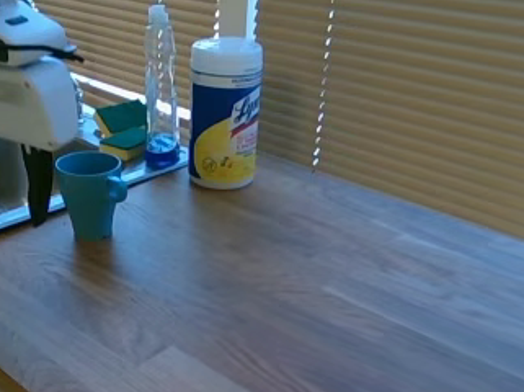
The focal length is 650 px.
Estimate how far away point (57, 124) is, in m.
0.570
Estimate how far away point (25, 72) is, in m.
0.545
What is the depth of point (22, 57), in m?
0.532
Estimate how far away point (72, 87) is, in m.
0.576
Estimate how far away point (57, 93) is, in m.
0.563
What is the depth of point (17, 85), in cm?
57.2
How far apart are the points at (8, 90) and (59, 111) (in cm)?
5.4
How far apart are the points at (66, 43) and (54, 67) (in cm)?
2.6
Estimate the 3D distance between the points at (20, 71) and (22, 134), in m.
0.066
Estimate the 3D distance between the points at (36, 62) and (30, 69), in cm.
0.8
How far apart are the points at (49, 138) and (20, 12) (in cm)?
11.2
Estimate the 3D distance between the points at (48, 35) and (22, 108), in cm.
6.8
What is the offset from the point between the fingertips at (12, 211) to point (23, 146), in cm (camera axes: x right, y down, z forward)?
3.1, -5.3, -8.0
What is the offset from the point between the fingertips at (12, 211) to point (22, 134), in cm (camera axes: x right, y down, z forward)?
3.4, -6.0, -9.8
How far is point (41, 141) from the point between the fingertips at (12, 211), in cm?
13.2
